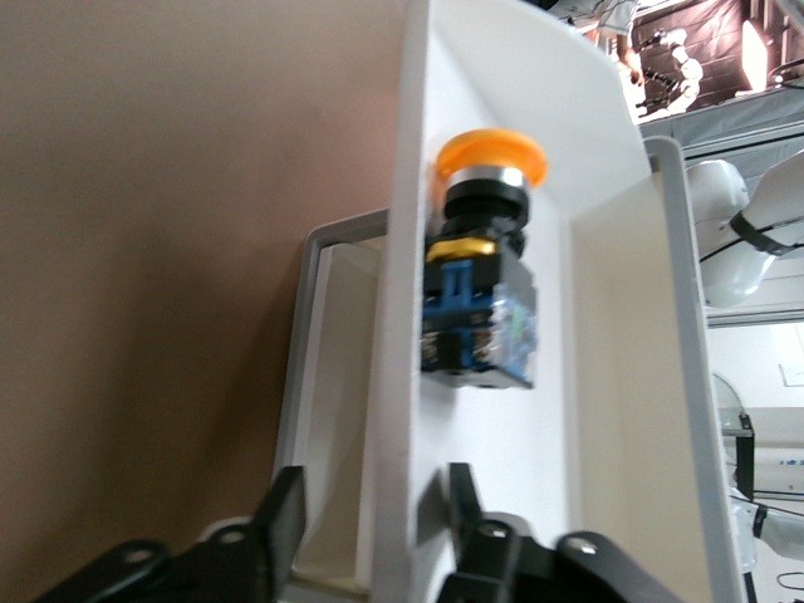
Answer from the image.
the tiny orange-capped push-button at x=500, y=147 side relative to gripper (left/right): right
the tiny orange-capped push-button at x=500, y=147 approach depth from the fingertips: 3 cm
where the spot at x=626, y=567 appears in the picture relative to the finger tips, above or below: below
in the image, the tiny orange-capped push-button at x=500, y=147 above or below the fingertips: above
